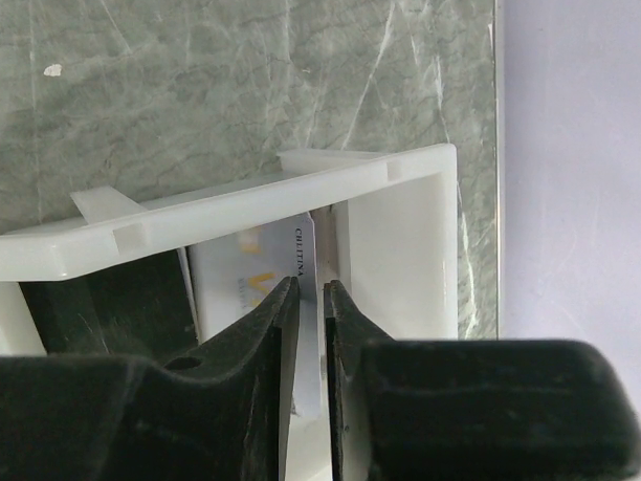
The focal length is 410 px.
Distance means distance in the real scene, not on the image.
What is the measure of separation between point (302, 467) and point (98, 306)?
0.330ft

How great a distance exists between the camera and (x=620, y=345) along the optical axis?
0.339 metres

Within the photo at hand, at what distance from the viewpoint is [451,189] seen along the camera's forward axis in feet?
0.552

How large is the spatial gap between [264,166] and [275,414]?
0.136 meters

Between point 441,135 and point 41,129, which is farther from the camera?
point 441,135

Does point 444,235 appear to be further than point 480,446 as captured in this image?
Yes

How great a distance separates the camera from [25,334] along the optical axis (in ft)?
0.465

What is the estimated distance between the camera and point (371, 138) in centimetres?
23.8

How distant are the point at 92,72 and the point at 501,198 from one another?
291 millimetres

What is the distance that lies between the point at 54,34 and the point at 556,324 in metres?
0.423

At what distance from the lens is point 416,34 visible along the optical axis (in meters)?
0.241

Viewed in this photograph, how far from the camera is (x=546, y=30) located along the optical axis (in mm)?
306

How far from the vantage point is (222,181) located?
19.3cm

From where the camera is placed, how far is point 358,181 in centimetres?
13.8

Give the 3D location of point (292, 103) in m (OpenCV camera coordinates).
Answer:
(-0.014, -0.068, 0.205)

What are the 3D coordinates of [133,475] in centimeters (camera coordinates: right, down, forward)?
(-1.5, 1.9, 3.4)

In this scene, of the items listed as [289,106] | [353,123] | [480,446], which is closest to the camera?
[480,446]

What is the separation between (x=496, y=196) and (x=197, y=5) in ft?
0.827

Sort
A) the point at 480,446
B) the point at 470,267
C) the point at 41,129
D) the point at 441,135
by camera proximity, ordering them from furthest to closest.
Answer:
the point at 470,267
the point at 441,135
the point at 41,129
the point at 480,446

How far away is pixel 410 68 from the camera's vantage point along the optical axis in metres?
0.244

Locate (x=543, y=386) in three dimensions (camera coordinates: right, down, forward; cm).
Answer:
(1.8, 1.1, 3.2)

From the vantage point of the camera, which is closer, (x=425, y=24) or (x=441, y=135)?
(x=425, y=24)

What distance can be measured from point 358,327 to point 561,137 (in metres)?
0.309
